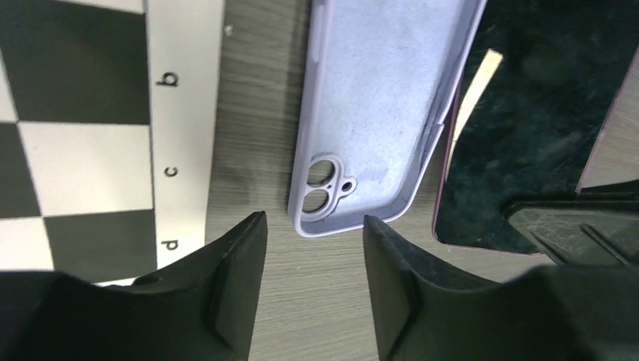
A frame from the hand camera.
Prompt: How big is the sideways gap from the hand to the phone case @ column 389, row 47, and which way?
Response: 3.3 cm right

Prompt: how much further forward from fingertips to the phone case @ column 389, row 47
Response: ~5.1 cm

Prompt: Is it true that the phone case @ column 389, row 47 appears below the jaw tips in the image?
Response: no

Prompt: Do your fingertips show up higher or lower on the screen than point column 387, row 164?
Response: lower

